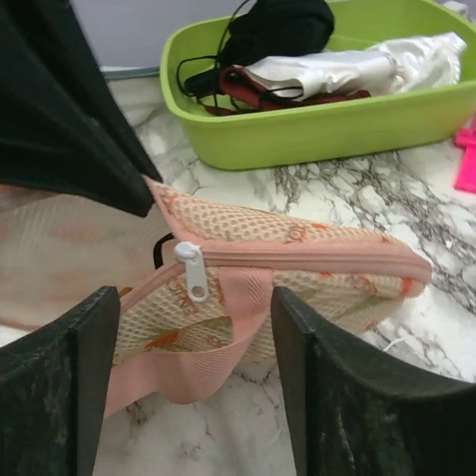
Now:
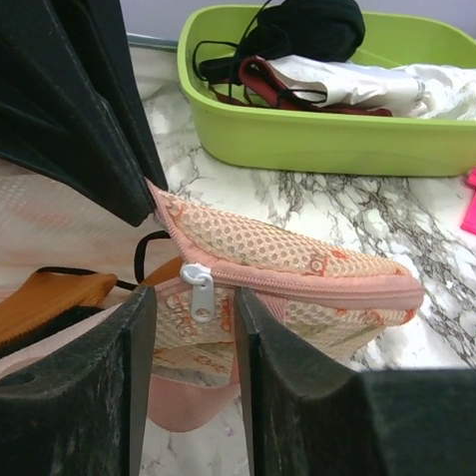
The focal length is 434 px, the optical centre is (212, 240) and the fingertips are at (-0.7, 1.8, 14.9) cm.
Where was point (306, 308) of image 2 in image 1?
[292, 276]
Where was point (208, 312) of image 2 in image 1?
[203, 290]
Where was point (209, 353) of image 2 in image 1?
[216, 332]
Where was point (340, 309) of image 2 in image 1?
[324, 273]
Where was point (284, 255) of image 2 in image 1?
[264, 229]
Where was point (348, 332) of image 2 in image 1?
[345, 300]
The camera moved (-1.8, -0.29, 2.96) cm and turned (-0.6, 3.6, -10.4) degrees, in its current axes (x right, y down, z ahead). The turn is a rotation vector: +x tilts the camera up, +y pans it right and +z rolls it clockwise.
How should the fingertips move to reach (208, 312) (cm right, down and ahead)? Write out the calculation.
In image 1: (203, 290)
Lens distortion: small
Without the rotation = (203, 290) rotated by (0.6, -3.6, 10.4) degrees = (167, 281)
Parallax in x = 167 − 208 = -41 px
Pixels from centre = 167 − 212 = -45 px
Depth = (focal length × move right − pixels from centre × move ahead) / parallax = (434 × (-1.8) − (-45) × 2.96) / (-41) = (-781.2 − (-133.2)) / (-41) = -648 / (-41) = 15.8 cm
Right of the camera = (x − centre x) × depth / focal length = (208 − 212) × 15.8 / 434 = -0.1 cm
Down from the camera = (y − centre y) × depth / focal length = (312 − 240) × 15.8 / 434 = 2.6 cm
Offset = (right, down, depth) − fingertips = (-0.1, 2.6, 15.8) − (-0.7, 1.8, 14.9) = (0.6, 0.8, 0.9) cm
Between the fingers? maybe
